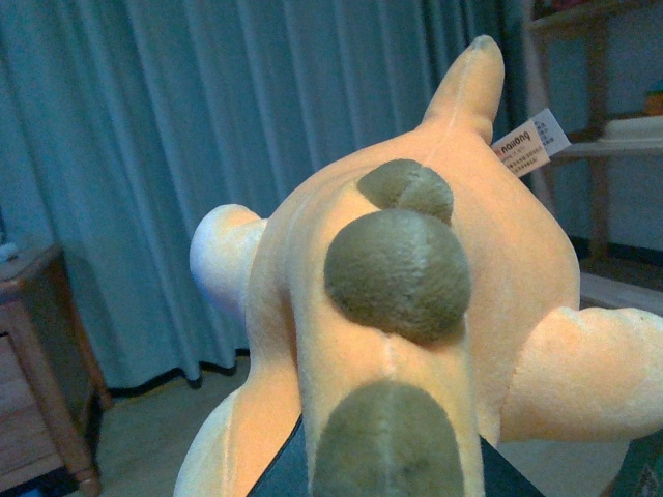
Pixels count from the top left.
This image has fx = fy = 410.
<question>Is the camera more than 0.1 meters away from the orange-yellow plush animal at x=414, y=312? Write 1 for yes and 0 for no.</question>
<answer>0</answer>
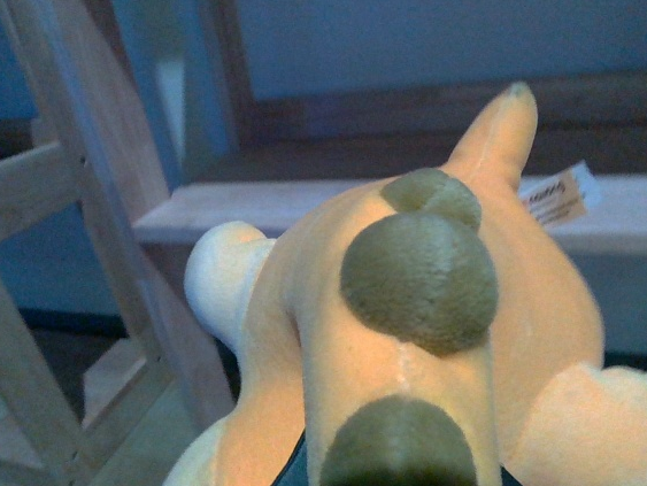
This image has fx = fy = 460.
<question>Is the camera more than 0.5 meters away from the spot at x=117, y=395? Write 1 for yes and 0 for no.</question>
<answer>1</answer>
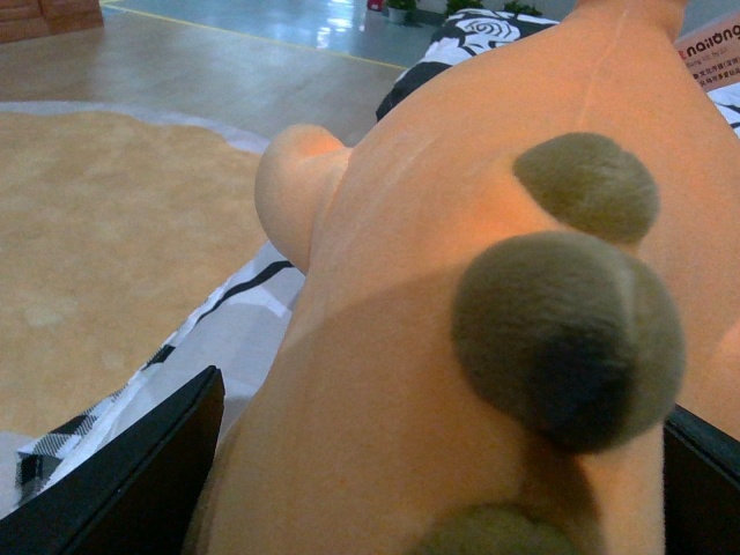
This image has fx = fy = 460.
<question>Is the camera more than 2 meters away from the spot at x=1, y=208? Write 1 for yes and 0 for no.</question>
<answer>0</answer>
